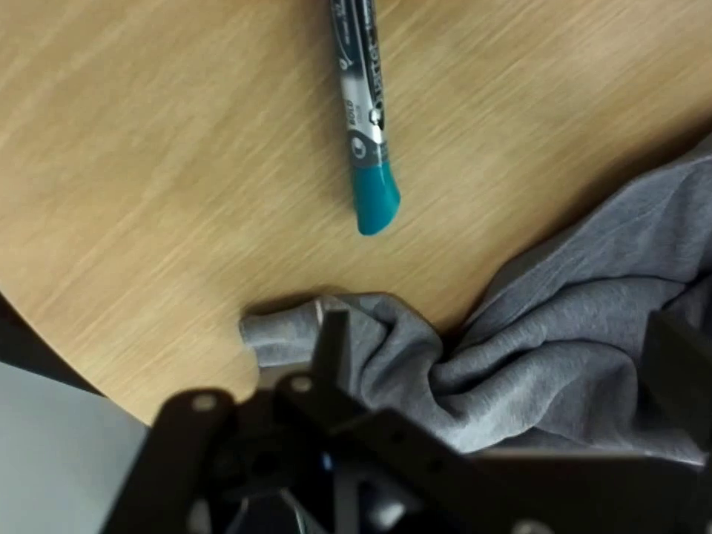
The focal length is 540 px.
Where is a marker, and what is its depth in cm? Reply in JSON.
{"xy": [377, 197], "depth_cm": 23.9}
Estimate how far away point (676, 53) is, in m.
0.234
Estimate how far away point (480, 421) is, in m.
0.289
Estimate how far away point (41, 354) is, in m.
1.118
